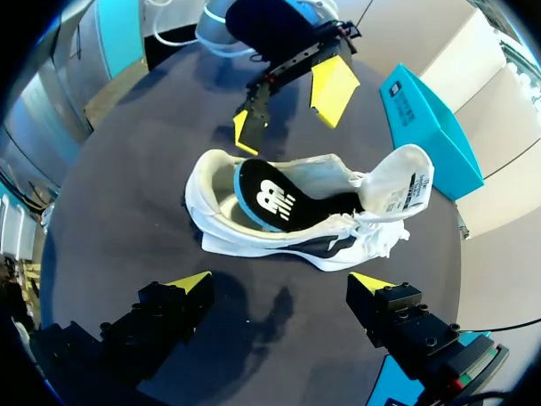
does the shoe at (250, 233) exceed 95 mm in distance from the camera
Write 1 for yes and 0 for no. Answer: 1
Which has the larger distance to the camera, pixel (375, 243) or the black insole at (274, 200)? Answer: pixel (375, 243)
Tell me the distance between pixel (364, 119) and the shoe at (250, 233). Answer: 40.8 cm
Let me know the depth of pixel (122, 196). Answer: 20.8 cm
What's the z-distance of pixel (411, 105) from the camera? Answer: 32.0 cm
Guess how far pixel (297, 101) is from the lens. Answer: 34.8 cm
